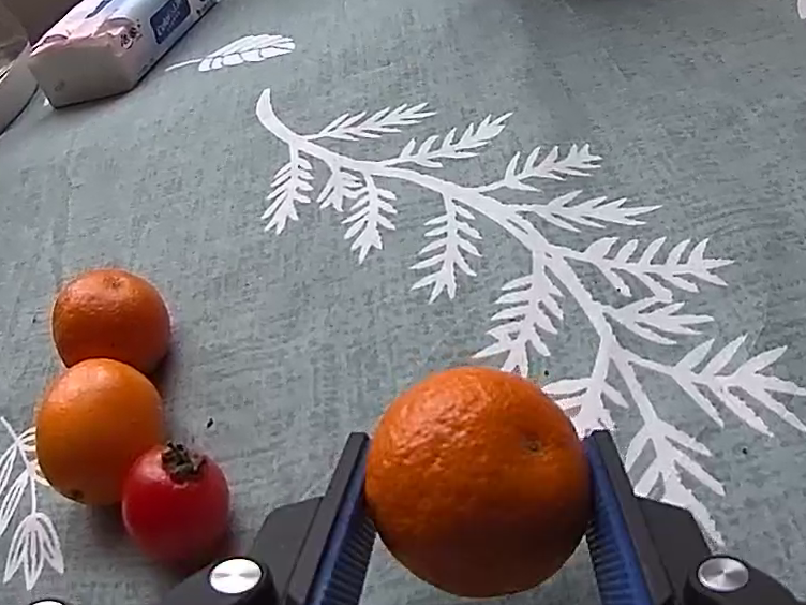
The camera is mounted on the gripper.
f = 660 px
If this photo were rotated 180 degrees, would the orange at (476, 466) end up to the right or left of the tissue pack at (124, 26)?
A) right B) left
B) left

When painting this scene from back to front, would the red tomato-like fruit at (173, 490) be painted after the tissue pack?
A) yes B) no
A) yes

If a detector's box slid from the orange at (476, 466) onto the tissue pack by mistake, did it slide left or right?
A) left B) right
A) left

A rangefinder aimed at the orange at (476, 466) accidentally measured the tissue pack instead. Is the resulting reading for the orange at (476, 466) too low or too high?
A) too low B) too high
B) too high

